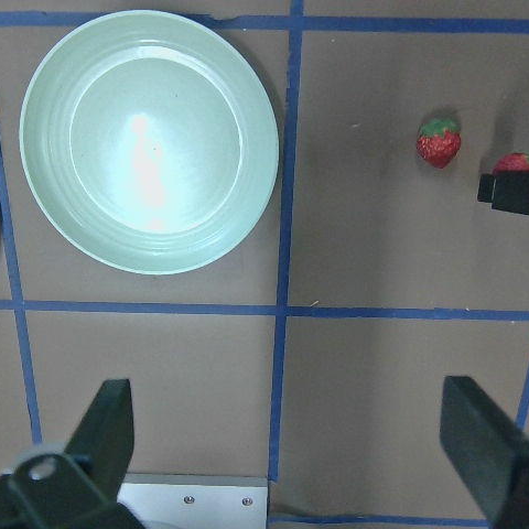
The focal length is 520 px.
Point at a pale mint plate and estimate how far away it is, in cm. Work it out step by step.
Position in the image: (150, 146)
Edge pixels: (20, 142), (278, 142)
Apparent size = 278 - 20 = 258 px
Actual size ≈ 19.6 cm
Distance from the camera = focal length * actual size / apparent size = 520 * 19.6 / 258 = 39.5 cm
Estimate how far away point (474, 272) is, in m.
0.452
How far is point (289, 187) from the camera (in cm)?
42.8
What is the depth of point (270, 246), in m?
0.446
